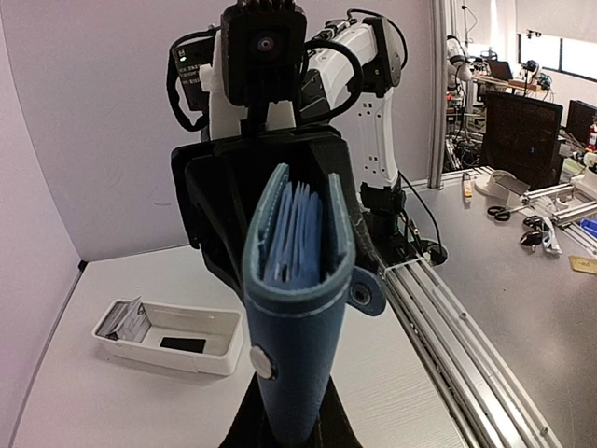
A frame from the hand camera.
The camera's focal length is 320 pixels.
**Question:** I'd like the distance from the camera to point [59, 313].
**Answer:** Approximately 61.1 centimetres

**Question:** I'd like the distance from the camera to point [533, 134].
**Answer:** Approximately 138.6 centimetres

**Question:** I'd like the distance from the camera to point [567, 204].
**Answer:** Approximately 66.6 centimetres

**Question:** I'd like the distance from the camera to point [159, 217].
**Answer:** Approximately 77.8 centimetres

